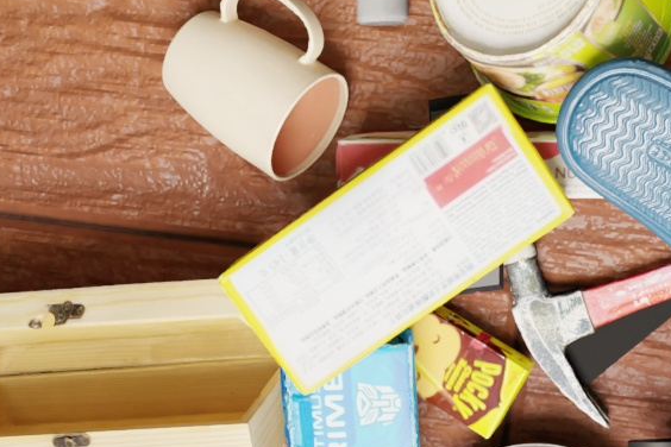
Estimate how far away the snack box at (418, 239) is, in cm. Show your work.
Endpoints: (257, 335), (532, 145)
True size ≈ 20.3 cm
Size in the image = √((532 - 257)² + (335 - 145)²) = 334 px
Focal length ≈ 1090 px
Depth = focal length · true size / size in the image = 1090 · 20.3 / 334 = 66.2 cm
